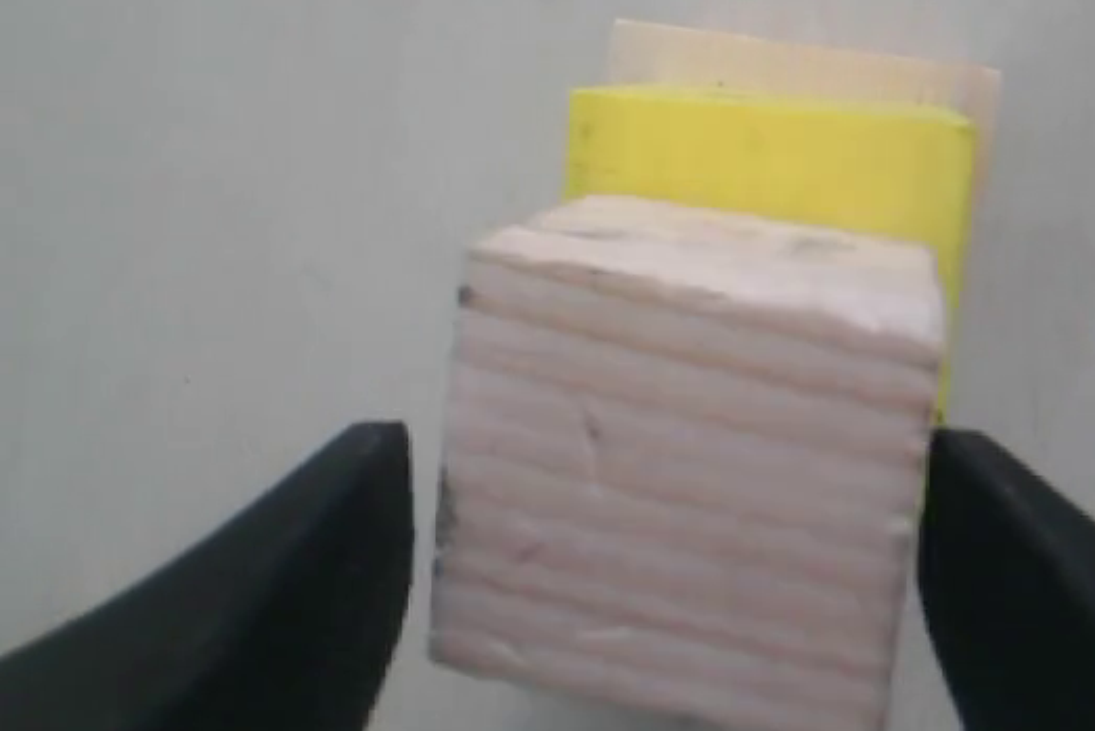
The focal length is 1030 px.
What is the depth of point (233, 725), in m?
0.07
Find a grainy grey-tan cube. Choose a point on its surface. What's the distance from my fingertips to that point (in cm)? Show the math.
Where the fingertips would meet: pixel (680, 502), depth ≈ 12.0 cm
Grainy grey-tan cube: pixel (683, 486), depth ≈ 10.0 cm
Ahead = object depth - fingertip depth = 10.0 - 12.0 = -2.0 cm
Right of the fingertips ≈ 0.0 cm
Down from the fingertips ≈ -0.7 cm
Distance = √(ahead² + right² + down²) = √((-2.0)² + 0.0² + (-0.7)²) = 2.1 cm
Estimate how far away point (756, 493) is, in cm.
9.9
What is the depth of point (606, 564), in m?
0.10
